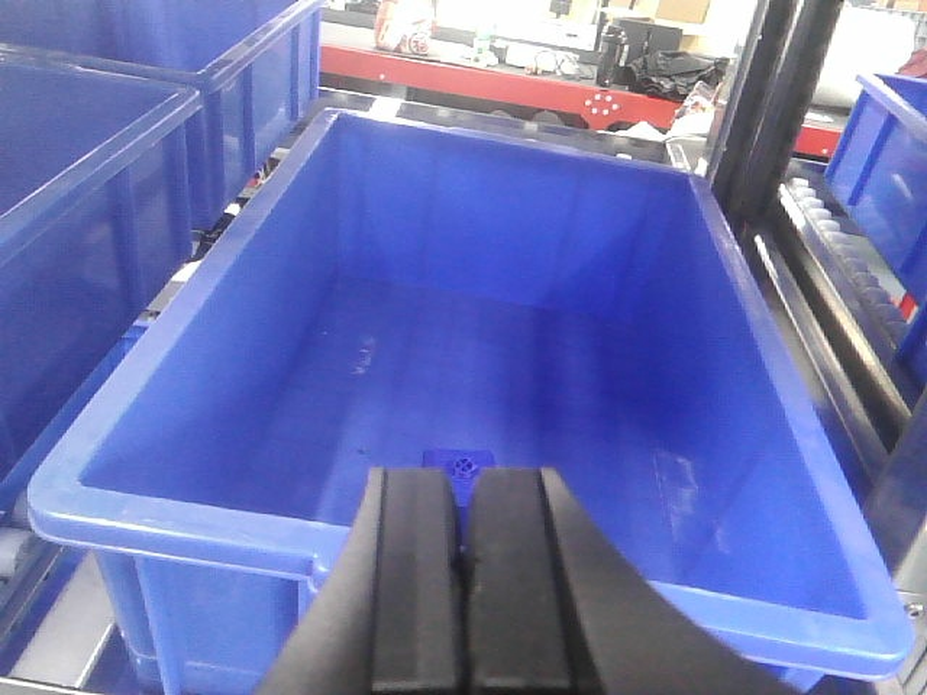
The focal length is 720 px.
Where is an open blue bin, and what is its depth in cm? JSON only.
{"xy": [187, 537], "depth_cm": 27.5}
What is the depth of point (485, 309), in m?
0.721
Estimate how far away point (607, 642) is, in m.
0.072
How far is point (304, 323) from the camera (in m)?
0.625
